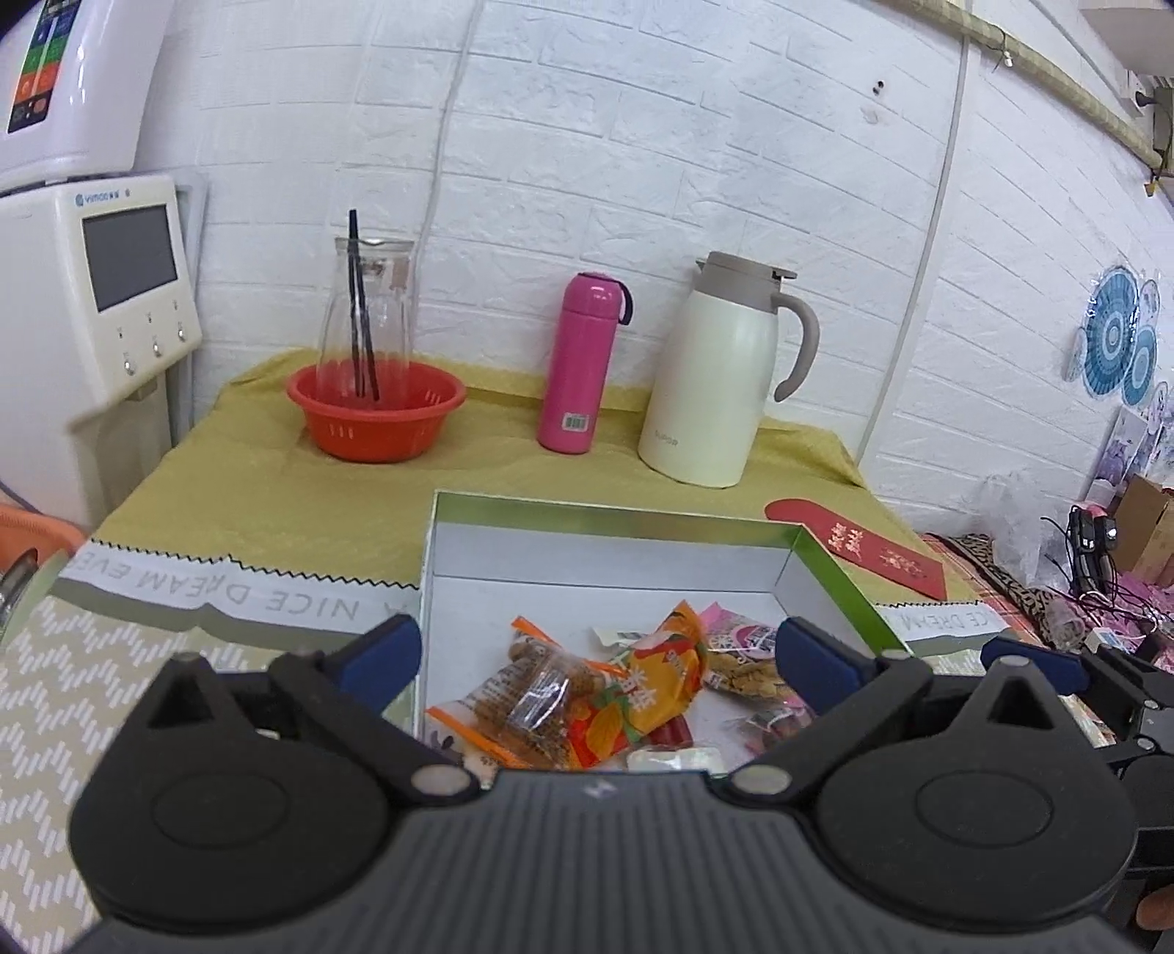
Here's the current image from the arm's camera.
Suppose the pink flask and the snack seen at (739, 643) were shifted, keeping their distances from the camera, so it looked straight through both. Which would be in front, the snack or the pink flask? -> The snack
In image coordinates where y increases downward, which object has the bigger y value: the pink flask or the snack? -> The snack
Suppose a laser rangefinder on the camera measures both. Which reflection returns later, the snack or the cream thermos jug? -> The cream thermos jug
